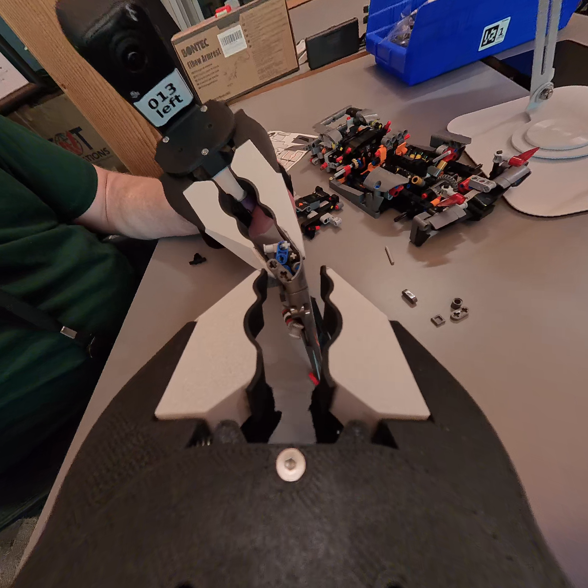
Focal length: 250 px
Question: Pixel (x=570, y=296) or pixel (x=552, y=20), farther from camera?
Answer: Pixel (x=552, y=20)

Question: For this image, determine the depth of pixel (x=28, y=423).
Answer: 26.8cm

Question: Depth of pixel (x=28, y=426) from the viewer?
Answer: 27.1cm

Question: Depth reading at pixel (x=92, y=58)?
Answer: 13.7cm

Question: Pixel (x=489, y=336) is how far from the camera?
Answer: 19.2cm

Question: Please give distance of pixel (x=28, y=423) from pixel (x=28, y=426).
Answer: 0.7cm

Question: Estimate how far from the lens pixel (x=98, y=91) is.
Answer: 59.2cm

